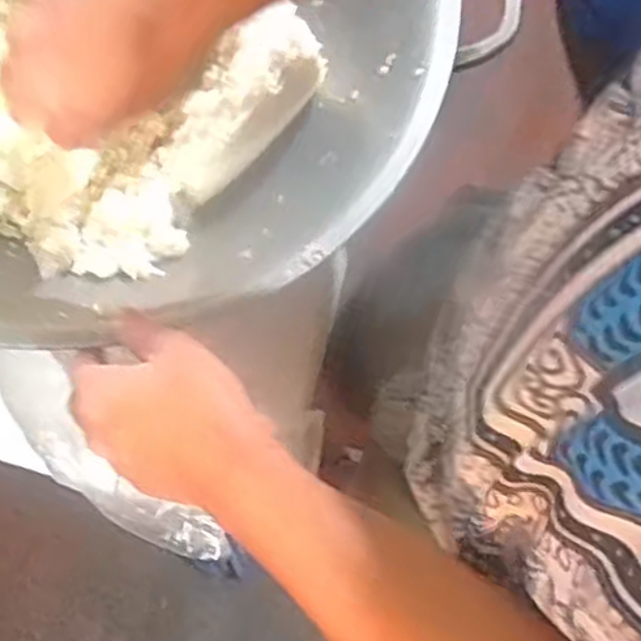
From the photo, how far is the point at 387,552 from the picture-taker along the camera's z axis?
0.411m

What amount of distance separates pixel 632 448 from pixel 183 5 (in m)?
0.278

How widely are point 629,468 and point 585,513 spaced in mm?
37

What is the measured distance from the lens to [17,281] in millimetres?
550

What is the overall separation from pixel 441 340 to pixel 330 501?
0.120 meters

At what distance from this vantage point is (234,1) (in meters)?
0.410

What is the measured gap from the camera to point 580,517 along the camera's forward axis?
0.340m

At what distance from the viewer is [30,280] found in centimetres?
55.1

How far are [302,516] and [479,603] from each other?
0.286 ft

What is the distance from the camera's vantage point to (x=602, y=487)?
322 millimetres

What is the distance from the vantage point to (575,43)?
141.3cm

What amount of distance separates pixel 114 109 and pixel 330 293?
0.419m

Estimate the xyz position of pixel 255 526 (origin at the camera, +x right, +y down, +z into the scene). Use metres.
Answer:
(-0.034, 0.099, 0.410)

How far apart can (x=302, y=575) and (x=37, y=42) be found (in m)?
0.294

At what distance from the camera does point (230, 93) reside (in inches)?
23.41

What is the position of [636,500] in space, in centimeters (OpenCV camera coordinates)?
(10.2, 6.0, 31.3)

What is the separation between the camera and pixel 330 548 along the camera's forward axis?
406mm

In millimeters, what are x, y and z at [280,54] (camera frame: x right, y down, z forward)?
(-31, -189, 584)
